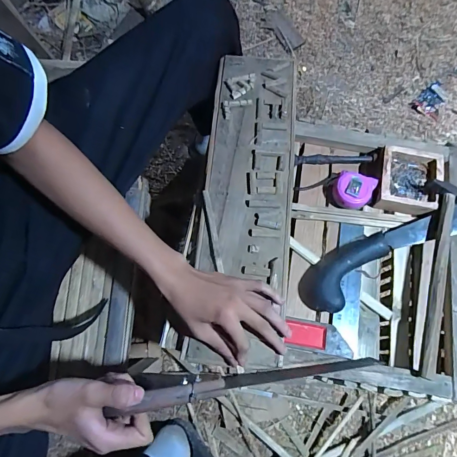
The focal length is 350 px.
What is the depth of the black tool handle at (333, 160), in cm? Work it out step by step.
Endpoints: (294, 160), (373, 158)
Physical size ≈ 13.2 cm
Size in the image = √((373 − 294)² + (160 − 158)²) = 79 px
Depth = focal length × physical size / size in the image = 350 × 13.2 / 79 = 58.5 cm
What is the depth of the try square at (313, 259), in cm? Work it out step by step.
Endpoints: (360, 226), (354, 356)
Physical size ≈ 19.2 cm
Size in the image = √((360 − 354)² + (356 − 226)²) = 130 px
Depth = focal length × physical size / size in the image = 350 × 19.2 / 130 = 51.7 cm
